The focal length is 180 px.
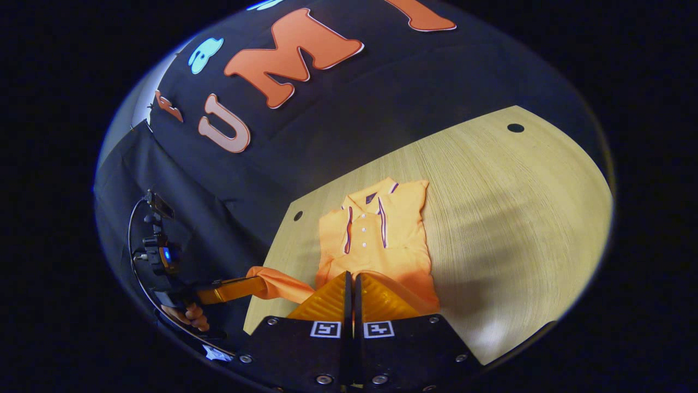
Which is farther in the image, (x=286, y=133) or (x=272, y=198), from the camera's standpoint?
(x=272, y=198)

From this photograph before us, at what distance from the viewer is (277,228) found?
876mm

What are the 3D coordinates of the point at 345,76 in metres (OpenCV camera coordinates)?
(-0.013, -0.371, 0.353)

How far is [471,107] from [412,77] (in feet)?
0.709

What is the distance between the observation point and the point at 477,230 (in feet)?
0.729

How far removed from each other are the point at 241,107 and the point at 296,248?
568 mm

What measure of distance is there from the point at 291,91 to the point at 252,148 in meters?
0.318

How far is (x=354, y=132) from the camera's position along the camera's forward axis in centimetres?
52.1

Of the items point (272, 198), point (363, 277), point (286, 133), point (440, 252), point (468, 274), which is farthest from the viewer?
point (272, 198)

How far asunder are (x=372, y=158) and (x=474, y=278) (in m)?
0.534

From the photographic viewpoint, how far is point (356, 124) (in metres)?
0.492

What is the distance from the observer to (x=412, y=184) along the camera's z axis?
1.236 ft

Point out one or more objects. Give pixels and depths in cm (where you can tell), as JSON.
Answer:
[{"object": "table", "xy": [518, 207]}, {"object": "shirt", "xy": [376, 240], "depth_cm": 33.6}]

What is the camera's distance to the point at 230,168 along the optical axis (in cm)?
67.0

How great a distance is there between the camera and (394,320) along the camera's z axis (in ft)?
0.216

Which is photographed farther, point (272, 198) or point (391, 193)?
point (272, 198)

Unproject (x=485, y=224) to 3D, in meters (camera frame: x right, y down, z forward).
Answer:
(0.216, 0.042, 0.219)

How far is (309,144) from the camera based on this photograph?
574mm
